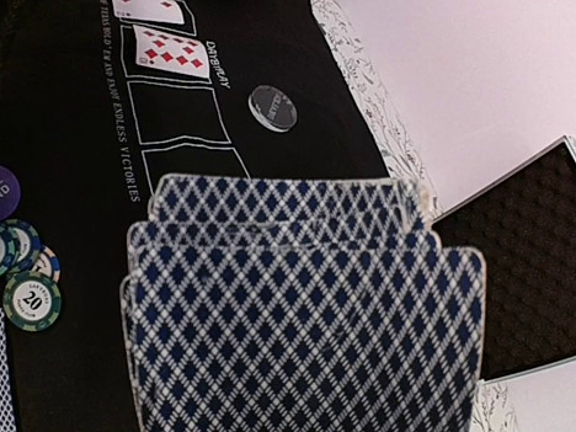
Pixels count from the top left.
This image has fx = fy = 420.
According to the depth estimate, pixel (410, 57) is 62.8 cm from the camera.
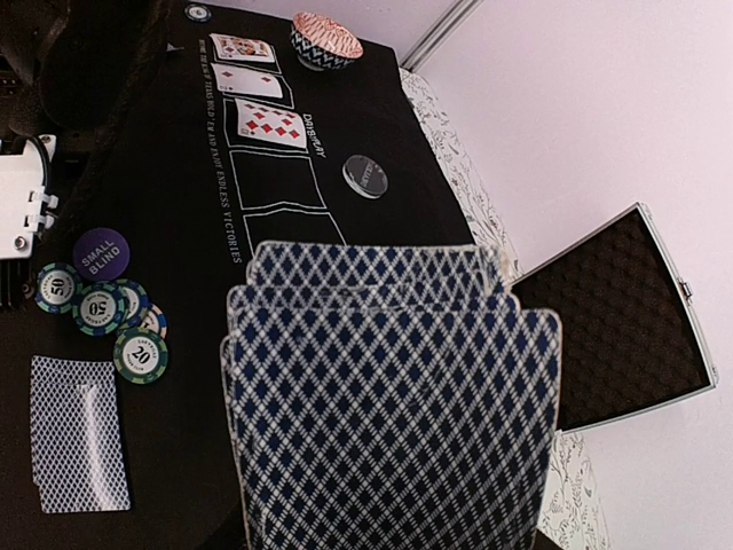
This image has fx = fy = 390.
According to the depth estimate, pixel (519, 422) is 6.2 cm from the camera.
